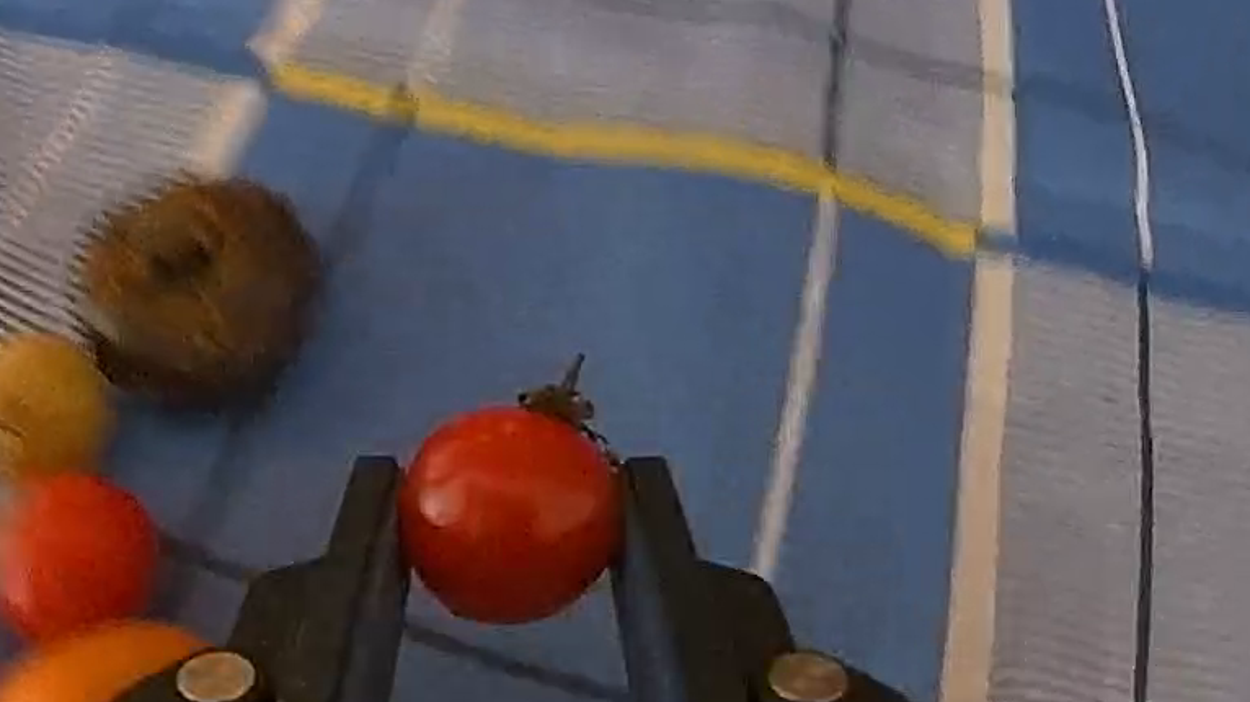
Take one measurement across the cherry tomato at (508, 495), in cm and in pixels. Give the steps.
True size ~ 2.6 cm
Opposite edges: (478, 408), (551, 618)
Size in pixels = sqrt((551 - 478)**2 + (618 - 408)**2) = 222 px
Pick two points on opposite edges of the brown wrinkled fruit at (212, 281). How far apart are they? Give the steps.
True size ~ 4.3 cm
Opposite edges: (101, 345), (305, 228)
Size in pixels = sqrt((305 - 101)**2 + (345 - 228)**2) = 235 px
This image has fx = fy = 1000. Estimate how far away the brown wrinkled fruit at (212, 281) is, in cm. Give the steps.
Distance from the camera = focal length * true size / size in pixels = 1000 * 4.3 / 235 = 18.3 cm
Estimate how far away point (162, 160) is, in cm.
21.8
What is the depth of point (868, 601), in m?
0.15
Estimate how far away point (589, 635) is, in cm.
15.3
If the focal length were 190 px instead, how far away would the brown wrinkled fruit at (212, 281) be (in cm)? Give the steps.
Distance from the camera = focal length * true size / size in pixels = 190 * 4.3 / 235 = 3.5 cm
